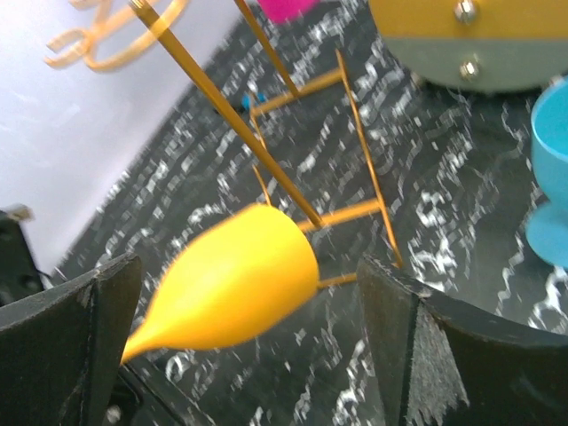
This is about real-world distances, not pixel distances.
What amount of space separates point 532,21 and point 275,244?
1.093 feet

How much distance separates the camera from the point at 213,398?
1.443 ft

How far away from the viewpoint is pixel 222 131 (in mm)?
682

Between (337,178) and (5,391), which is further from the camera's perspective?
(337,178)

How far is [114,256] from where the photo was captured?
2.111ft

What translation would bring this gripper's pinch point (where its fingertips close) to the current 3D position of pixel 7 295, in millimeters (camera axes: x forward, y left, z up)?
(66, 147, -29)

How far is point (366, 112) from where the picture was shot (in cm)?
56.0

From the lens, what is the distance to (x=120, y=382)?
0.497 meters

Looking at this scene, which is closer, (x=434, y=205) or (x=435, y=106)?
(x=434, y=205)

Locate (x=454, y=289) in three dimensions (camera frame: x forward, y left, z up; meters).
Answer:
(0.390, -0.171, -0.077)

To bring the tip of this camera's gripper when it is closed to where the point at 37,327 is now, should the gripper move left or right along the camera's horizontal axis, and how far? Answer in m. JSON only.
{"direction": "left", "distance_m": 0.038}

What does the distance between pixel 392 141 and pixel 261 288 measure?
0.345m

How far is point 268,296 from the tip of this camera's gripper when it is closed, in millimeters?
101

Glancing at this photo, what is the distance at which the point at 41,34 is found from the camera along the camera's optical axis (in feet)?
1.998

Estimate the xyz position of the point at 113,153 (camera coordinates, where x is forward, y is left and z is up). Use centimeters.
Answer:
(75.2, 34.1, 11.9)

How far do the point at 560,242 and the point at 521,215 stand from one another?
0.142 feet

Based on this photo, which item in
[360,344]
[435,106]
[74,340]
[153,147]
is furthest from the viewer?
[153,147]

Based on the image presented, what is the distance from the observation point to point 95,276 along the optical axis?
0.366ft

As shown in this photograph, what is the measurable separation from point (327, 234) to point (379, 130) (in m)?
0.165

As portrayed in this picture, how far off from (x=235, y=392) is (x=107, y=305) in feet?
1.194

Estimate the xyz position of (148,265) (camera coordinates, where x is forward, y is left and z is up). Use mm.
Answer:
(595, 213, -83)

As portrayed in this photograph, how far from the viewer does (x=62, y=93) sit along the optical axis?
0.655 metres

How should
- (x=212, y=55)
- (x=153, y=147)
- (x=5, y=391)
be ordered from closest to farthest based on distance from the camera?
(x=5, y=391) → (x=153, y=147) → (x=212, y=55)

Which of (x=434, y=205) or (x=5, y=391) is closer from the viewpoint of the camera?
(x=5, y=391)

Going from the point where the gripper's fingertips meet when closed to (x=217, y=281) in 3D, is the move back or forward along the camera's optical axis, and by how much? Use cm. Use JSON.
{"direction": "forward", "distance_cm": 8.3}

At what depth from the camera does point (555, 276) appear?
36.0 cm

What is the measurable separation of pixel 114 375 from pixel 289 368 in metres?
0.329
